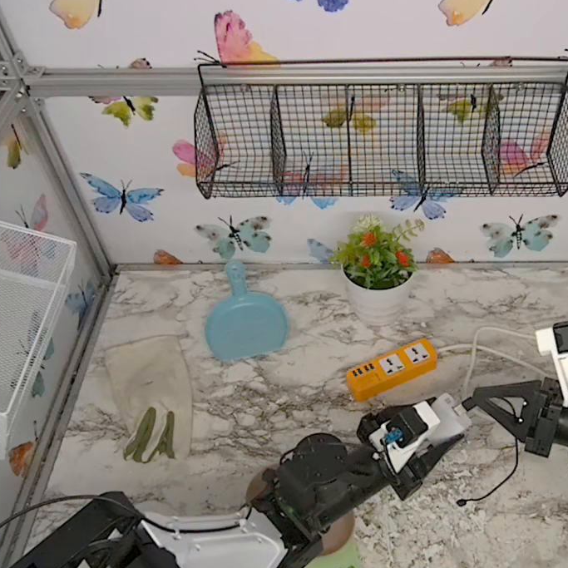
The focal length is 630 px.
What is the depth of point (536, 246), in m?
1.24
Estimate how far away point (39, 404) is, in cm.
106.8
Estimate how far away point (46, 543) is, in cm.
47.5
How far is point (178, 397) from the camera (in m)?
1.04
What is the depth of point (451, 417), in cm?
75.2
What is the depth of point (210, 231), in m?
1.21
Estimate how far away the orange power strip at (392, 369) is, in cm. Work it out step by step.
Actual size ≈ 16.8 cm
Endpoints: (347, 388), (437, 350)
Size in pixels = √((437 - 347)² + (388 - 350)²) = 98 px
Distance = focal length · actual size / size in pixels = 630 · 16.8 / 98 = 108.0 cm
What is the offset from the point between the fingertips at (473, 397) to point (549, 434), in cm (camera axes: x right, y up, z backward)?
7.1, -3.3, 7.0
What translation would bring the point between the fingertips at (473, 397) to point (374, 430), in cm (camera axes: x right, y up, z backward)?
-11.9, -3.6, 2.4
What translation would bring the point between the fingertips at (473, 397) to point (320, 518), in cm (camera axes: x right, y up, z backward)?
-17.8, -12.4, 6.9
